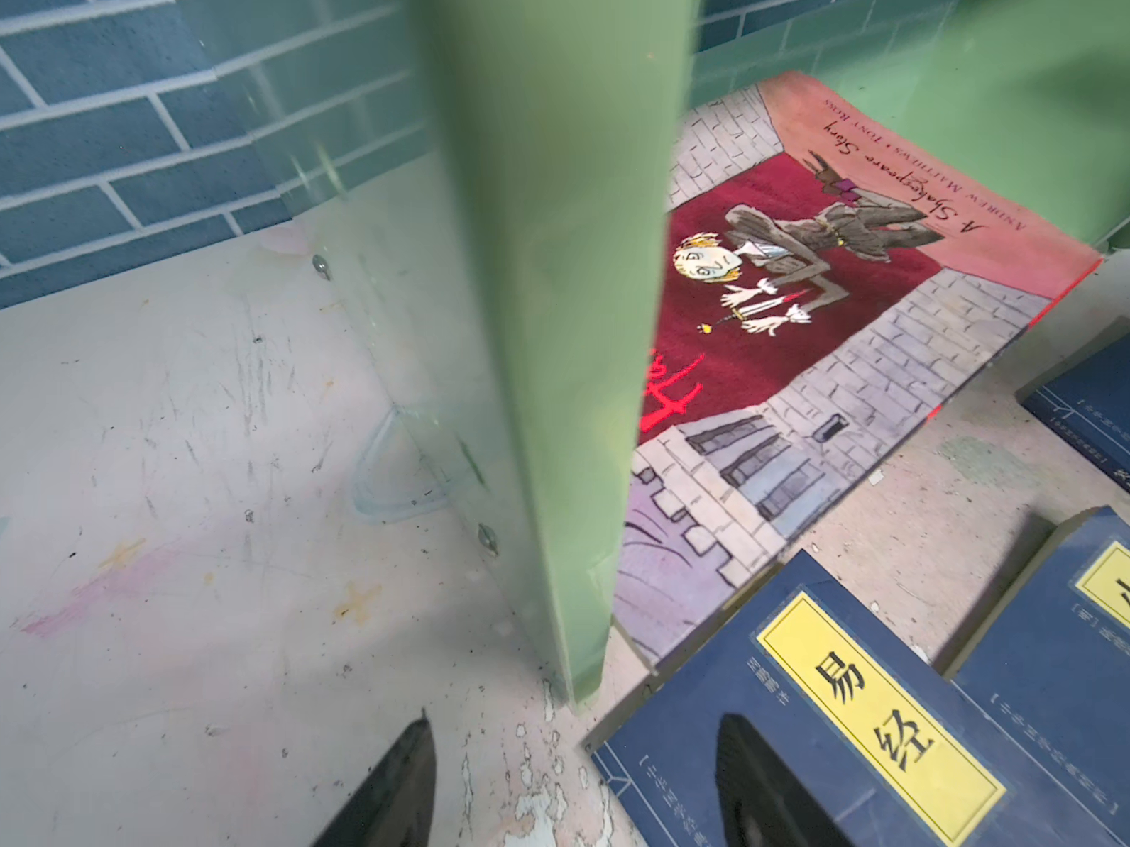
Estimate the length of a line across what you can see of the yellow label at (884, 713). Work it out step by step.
Real span ≈ 2.9 cm
Edges: (853, 744), (906, 692)
Apparent span = √((906 - 853)² + (744 - 692)²) = 74 px
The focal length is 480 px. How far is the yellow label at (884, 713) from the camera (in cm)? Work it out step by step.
Distance from the camera = focal length · real span / apparent span = 480 · 2.9 / 74 = 18.8 cm
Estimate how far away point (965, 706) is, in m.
0.188
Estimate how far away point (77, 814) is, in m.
0.200
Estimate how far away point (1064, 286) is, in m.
0.161
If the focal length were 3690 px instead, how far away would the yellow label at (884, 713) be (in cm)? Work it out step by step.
Distance from the camera = focal length · real span / apparent span = 3690 · 2.9 / 74 = 144.6 cm
